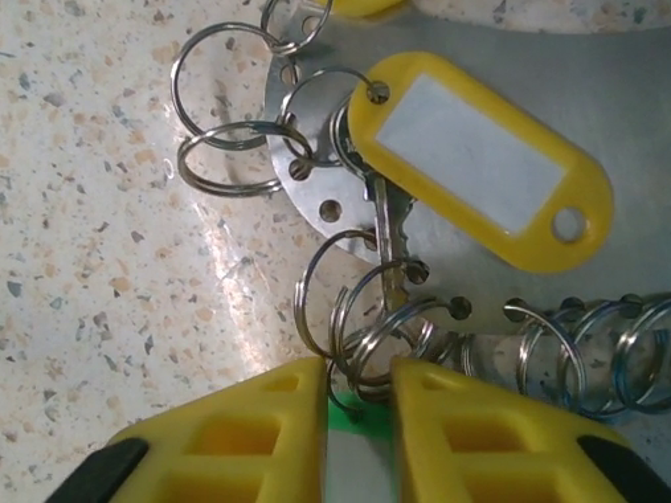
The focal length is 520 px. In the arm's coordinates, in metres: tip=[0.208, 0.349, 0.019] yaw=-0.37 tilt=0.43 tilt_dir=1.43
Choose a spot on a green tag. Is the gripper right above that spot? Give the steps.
Green tag: at (356, 430)
Going straight down, the gripper lands at: (361, 371)
Offset right in the image ≈ -0.002 m
Offset up in the image ≈ -0.012 m
Image right, in the arm's axes = (cos(yaw), sin(yaw)) = (cos(-0.37), sin(-0.37)) = (0.932, -0.362)
Image up, in the arm's axes = (-sin(yaw), cos(yaw)) = (0.362, 0.932)
Move = offset right · image right + offset up · image up = -0.002 · (0.932, -0.362) + (-0.012) · (0.362, 0.932) = (-0.006, -0.010) m
New position = tip + move = (0.208, 0.349) + (-0.006, -0.010) = (0.202, 0.339) m
Distance to move = √((-0.006)² + (-0.010)²) = 0.012 m
Lined up (within 0.02 m)? 0.012 < 0.02, so yes
